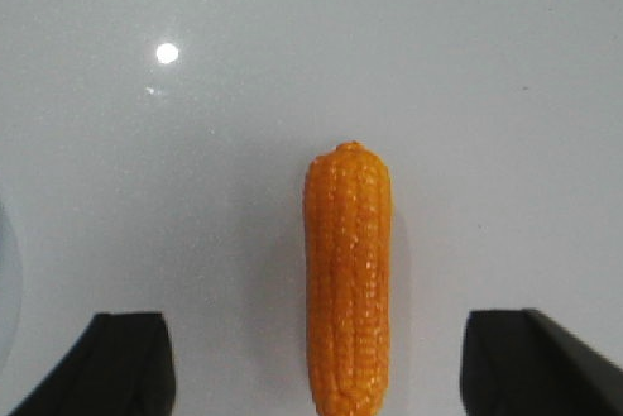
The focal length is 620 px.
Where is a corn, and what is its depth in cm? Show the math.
Location: (346, 192)
Opposite edges: (307, 292), (388, 292)
Span in pixels = 388 - 307 = 81 px
Actual span ~ 3.7 cm
Distance from the camera = focal length * actual span / span in pixels = 620 * 3.7 / 81 = 28.3 cm
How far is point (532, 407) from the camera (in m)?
0.087
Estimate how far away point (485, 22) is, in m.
0.363
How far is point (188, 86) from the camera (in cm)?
35.7
